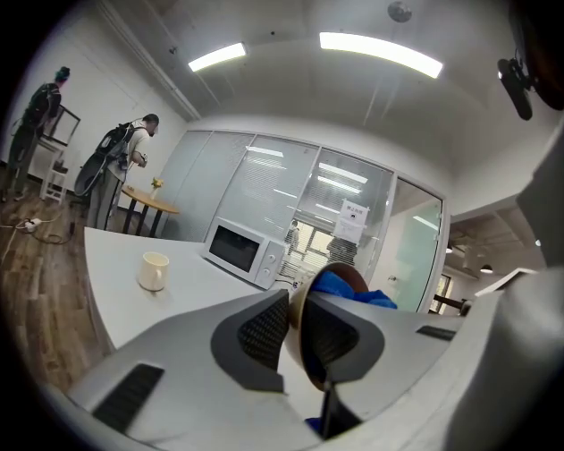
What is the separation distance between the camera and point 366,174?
148.1cm

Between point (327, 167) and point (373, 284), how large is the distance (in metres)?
1.585

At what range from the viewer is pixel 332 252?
1.438m

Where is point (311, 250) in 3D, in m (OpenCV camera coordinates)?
(0.333, 0.281, 1.489)

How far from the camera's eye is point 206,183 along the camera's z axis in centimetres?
192.8

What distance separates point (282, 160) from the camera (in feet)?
5.695

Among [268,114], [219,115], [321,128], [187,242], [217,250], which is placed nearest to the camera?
[217,250]

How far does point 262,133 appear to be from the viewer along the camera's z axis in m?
1.861

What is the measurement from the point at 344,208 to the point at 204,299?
1.538m

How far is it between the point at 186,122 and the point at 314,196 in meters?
3.362

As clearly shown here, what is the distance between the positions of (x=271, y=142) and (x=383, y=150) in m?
1.641

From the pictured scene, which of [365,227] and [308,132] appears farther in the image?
[308,132]

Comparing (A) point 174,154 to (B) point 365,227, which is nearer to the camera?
(B) point 365,227

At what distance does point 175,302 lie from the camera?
0.314 m

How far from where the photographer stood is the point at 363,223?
141.0 cm

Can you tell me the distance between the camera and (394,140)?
1.422 metres

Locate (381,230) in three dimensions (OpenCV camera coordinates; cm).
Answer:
(116.3, 6.5, 135.3)
